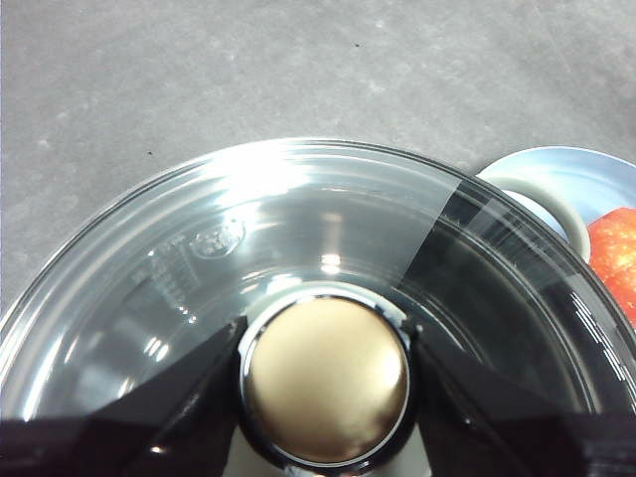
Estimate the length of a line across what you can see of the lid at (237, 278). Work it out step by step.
True span: about 21.7 cm
Edges: (35, 281), (591, 274)
Apparent span = sqrt((591 - 35)^2 + (281 - 274)^2) = 556 px
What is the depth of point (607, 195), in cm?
36.7
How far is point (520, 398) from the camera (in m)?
0.084
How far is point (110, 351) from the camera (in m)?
0.195
